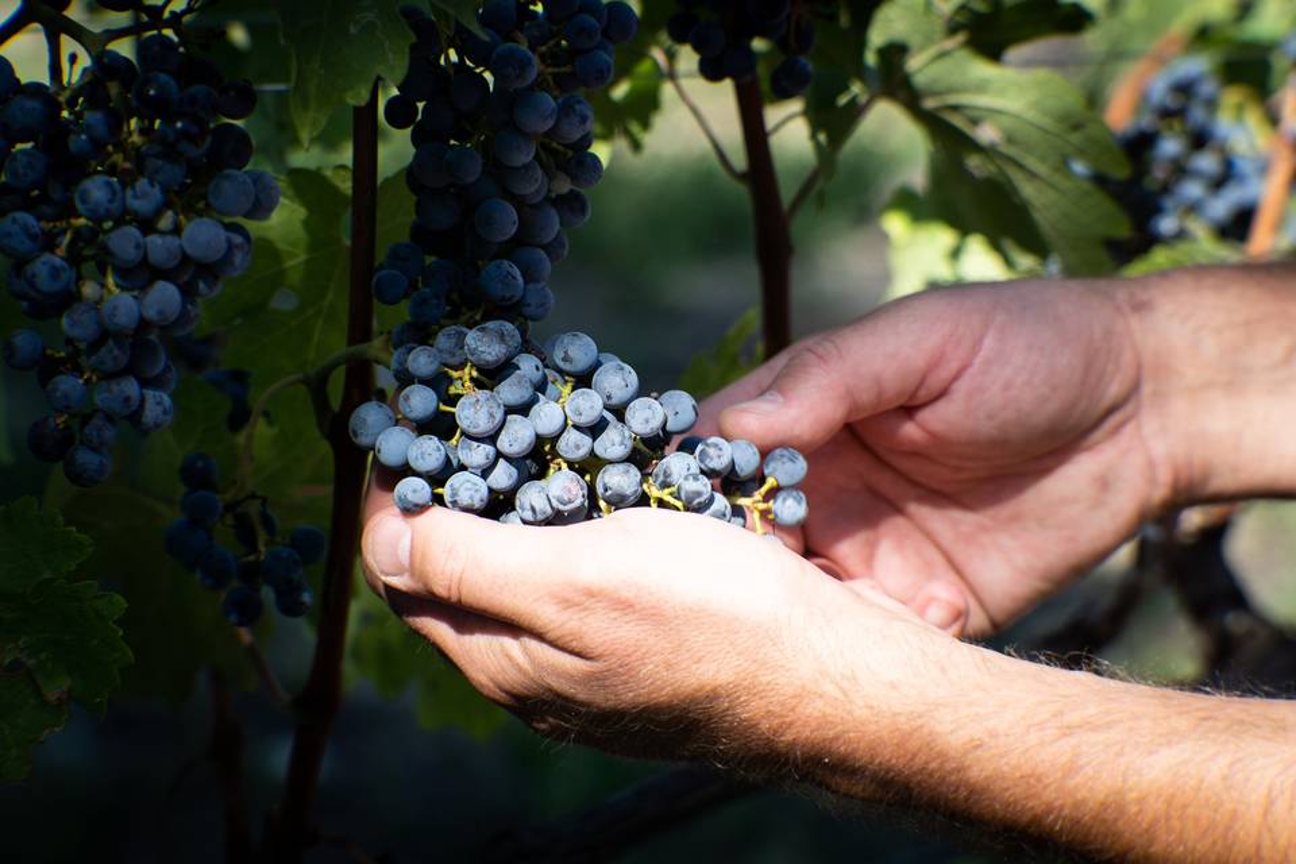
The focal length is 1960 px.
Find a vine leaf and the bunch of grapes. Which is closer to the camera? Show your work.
Vine leaf: at (1010, 150), depth ~ 71.1 cm
Bunch of grapes: at (562, 438), depth ~ 51.1 cm
Compare the depths: 51.1 < 71.1
Closer to the camera: bunch of grapes
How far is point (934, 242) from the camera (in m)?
0.854
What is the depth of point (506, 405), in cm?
50.9
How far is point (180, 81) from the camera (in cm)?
51.4
